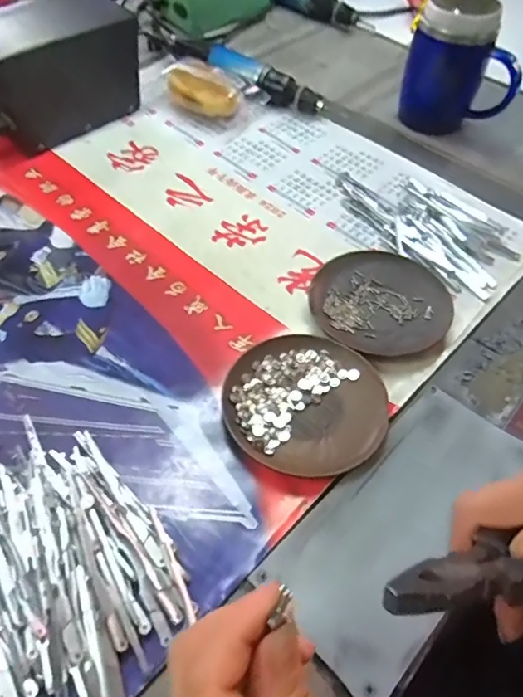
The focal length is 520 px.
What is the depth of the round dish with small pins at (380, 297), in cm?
44.1
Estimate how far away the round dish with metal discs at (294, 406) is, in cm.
38.0
